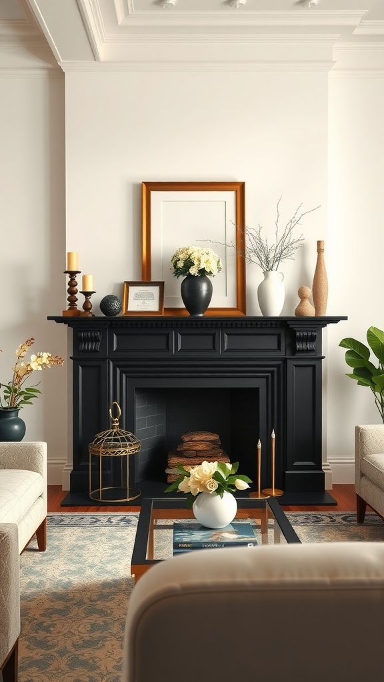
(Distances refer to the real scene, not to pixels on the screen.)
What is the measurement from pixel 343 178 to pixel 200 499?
3049mm

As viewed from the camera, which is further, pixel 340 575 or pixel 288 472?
pixel 288 472

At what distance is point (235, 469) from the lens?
2.54 meters

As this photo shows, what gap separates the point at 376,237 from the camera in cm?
462

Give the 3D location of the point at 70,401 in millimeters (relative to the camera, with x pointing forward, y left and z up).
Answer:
(4625, 919, -461)

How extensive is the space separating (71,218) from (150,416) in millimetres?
1575

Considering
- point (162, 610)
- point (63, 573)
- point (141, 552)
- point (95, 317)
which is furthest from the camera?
point (95, 317)

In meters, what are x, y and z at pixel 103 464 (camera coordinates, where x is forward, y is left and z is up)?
(4.35, 0.63, -0.88)

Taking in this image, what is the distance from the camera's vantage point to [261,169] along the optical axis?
176 inches

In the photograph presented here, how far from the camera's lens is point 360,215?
4.62 metres

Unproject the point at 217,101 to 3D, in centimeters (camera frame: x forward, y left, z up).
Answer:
(443, -19, 174)

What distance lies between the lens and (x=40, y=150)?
15.1 ft

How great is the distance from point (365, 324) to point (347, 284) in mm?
338

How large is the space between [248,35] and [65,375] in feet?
9.15

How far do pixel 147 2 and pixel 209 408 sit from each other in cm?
285

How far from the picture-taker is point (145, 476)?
15.1 ft

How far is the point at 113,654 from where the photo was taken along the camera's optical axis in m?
2.19

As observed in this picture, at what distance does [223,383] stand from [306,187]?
156 centimetres

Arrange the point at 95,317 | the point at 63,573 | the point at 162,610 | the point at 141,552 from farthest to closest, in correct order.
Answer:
the point at 95,317 > the point at 63,573 > the point at 141,552 > the point at 162,610

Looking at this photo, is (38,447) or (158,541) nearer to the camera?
(158,541)

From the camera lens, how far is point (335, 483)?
4.66 m

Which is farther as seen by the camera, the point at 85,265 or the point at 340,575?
the point at 85,265

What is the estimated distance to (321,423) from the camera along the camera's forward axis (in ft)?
14.4
